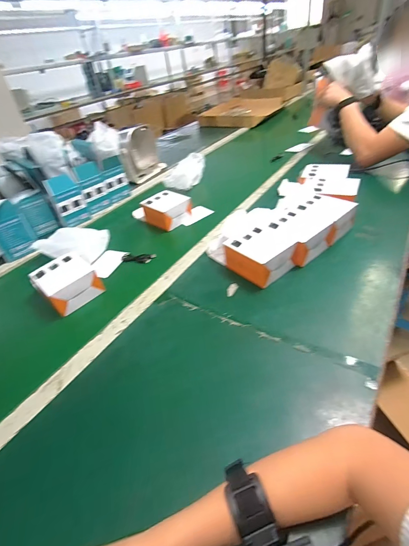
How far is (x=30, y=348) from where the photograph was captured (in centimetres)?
56.8

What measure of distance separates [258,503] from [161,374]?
23.7cm

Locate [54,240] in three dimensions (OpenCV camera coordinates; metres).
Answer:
(-0.403, -0.086, 0.747)

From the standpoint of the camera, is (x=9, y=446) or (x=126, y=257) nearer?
(x=9, y=446)

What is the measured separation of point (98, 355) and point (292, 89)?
247.5 cm

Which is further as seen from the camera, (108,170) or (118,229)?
(118,229)

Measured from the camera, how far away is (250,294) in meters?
0.550

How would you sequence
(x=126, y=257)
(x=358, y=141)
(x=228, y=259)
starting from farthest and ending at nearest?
(x=358, y=141) > (x=126, y=257) > (x=228, y=259)

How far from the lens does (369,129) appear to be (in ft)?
2.960

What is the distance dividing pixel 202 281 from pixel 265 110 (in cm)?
168.2

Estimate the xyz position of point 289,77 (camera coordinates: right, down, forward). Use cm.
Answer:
(65.1, -149.7, 213.8)

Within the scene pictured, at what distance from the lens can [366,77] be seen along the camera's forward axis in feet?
3.252

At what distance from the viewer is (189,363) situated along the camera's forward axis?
46.1 cm

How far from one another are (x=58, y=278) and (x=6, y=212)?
0.304m

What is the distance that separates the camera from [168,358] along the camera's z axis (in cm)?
46.5

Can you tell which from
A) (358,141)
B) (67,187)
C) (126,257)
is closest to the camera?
(126,257)

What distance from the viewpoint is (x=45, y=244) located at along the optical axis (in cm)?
73.9

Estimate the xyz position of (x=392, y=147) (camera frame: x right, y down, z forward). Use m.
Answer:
(0.574, -0.383, 0.849)

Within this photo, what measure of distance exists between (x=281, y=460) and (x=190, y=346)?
0.760ft

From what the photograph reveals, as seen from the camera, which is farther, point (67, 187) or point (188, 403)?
point (67, 187)

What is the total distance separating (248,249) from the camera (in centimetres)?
55.3

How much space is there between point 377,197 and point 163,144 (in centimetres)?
115.2

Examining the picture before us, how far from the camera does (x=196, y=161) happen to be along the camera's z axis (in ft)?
3.431
